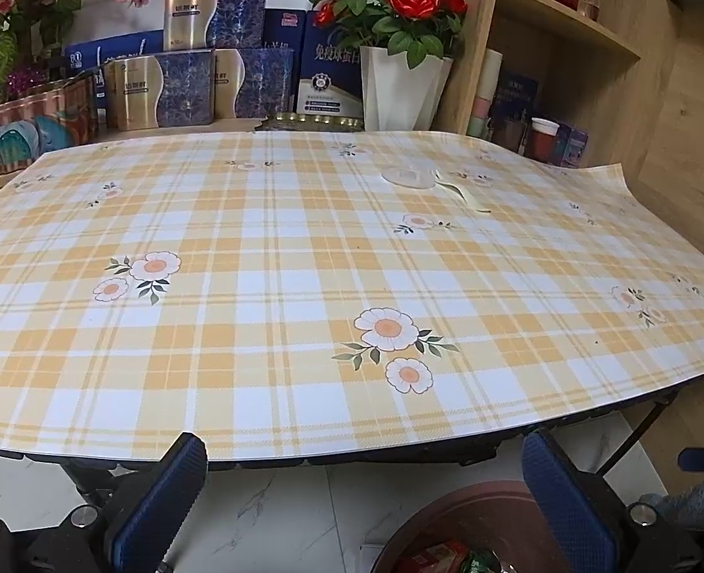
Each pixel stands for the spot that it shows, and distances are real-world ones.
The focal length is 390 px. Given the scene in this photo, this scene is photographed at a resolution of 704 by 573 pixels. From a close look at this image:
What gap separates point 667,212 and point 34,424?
1095 mm

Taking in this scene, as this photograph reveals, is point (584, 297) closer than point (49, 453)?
No

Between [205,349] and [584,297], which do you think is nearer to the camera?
[205,349]

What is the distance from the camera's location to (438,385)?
205 millimetres

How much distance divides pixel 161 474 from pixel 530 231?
0.42 meters

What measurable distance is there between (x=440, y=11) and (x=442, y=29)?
40 millimetres

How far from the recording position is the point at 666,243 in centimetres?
52.3

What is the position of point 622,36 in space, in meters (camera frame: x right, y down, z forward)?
(0.634, -0.620, 0.625)

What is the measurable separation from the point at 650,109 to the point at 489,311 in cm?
86.9

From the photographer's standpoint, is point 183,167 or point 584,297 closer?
point 584,297

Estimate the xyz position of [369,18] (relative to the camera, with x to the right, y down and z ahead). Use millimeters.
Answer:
(26, -451, 548)

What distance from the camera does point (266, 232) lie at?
318 mm

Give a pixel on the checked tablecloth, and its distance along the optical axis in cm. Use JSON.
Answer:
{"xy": [250, 305], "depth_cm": 23.9}

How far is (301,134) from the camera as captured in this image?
59.5 cm

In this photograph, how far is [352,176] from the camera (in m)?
0.45

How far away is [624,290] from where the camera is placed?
33.5 cm

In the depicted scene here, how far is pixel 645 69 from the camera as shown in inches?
23.98

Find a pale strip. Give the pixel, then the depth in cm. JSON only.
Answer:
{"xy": [469, 196], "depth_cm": 45.9}

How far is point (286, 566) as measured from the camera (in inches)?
19.47
